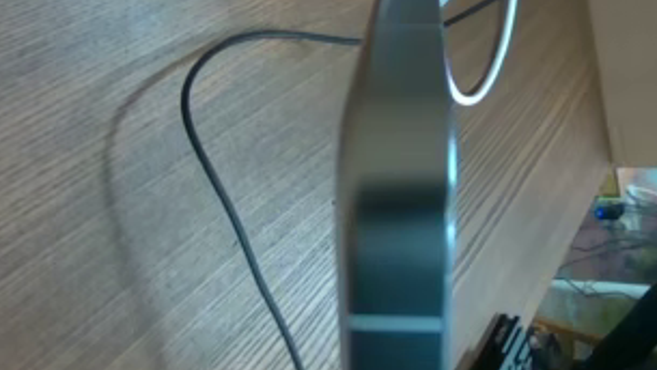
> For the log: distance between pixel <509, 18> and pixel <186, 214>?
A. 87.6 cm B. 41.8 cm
B. 41.8 cm
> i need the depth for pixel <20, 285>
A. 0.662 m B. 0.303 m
B. 0.303 m
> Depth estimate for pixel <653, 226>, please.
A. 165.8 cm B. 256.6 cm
B. 256.6 cm
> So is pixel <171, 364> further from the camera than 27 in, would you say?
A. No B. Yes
A. No
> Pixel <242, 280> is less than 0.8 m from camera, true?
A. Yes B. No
A. Yes
